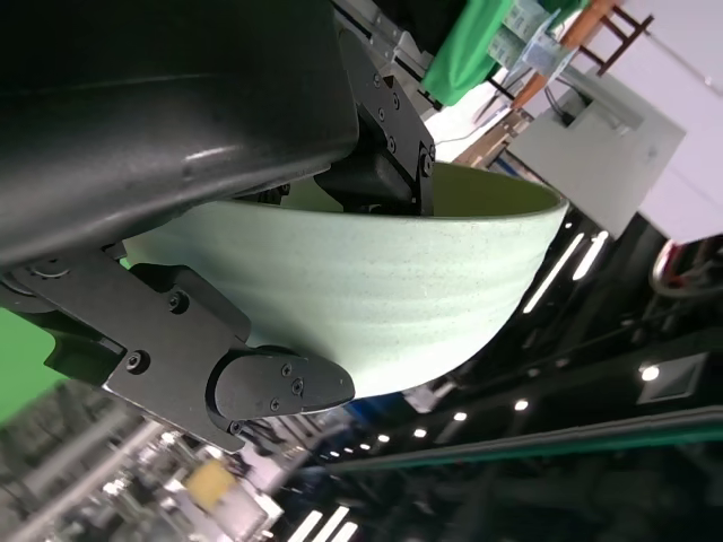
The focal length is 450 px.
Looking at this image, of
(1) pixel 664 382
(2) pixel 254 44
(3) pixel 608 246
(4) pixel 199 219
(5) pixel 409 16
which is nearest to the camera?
(2) pixel 254 44

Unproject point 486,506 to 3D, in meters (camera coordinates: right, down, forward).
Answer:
(0.902, 1.800, 3.382)

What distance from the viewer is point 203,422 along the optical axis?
0.287 ft

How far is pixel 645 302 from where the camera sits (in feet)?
11.73

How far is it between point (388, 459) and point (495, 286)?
5.28 meters

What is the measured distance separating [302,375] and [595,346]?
13.533ft

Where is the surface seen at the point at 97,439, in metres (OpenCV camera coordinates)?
(-1.742, 1.080, 2.822)

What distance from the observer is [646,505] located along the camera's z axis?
88.79 inches

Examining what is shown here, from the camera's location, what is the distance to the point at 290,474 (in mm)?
5194

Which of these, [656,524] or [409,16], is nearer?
[409,16]

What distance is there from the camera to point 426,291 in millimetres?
116

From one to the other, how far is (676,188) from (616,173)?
0.87 metres

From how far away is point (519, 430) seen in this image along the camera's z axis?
3863 mm

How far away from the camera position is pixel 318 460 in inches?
207.40

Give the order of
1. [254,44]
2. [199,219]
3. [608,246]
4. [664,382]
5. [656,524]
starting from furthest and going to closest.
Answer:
[608,246] → [664,382] → [656,524] → [199,219] → [254,44]

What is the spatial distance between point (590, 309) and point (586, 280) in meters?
0.52

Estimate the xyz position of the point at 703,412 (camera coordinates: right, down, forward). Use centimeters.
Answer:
(161.6, 68.1, 211.9)

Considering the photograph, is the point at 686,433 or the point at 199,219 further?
the point at 686,433

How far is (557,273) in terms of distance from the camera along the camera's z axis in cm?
484.4

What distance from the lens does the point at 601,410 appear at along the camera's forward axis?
3.31m

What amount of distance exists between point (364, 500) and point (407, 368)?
19.285 ft

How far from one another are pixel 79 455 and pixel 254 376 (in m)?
3.40
